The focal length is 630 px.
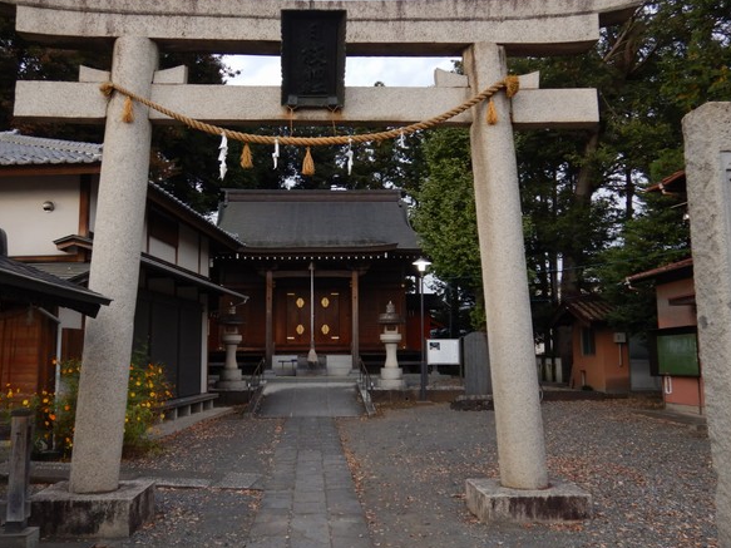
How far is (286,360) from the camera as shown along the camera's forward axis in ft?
75.2

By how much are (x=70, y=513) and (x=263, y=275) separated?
1837 centimetres

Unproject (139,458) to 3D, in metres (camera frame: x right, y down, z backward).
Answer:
(-3.35, 2.73, -9.31)

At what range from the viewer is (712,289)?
163 inches

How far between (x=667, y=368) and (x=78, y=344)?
44.3ft

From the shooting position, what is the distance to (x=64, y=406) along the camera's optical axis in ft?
28.8

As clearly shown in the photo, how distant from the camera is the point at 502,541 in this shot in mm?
5483

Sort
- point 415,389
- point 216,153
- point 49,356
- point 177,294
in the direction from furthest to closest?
1. point 216,153
2. point 415,389
3. point 177,294
4. point 49,356

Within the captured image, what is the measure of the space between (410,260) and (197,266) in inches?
366

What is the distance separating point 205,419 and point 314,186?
28467 mm

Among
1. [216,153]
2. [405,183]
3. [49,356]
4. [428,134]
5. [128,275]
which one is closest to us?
[128,275]

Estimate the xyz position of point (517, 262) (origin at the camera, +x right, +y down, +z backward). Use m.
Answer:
(1.49, -0.11, -6.31)

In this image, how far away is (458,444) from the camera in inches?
432

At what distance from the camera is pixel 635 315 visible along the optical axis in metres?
18.1

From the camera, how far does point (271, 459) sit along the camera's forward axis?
385 inches

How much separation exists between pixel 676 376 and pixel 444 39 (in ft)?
40.2

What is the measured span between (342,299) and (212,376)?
5.87 meters

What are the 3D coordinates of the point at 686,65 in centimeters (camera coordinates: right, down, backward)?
(722, -470, -1445)

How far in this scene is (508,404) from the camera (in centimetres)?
618

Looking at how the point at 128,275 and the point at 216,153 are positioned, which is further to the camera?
the point at 216,153

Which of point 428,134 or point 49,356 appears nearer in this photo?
point 49,356

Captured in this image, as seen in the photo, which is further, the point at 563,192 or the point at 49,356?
the point at 563,192

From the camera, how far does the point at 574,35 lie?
6585mm
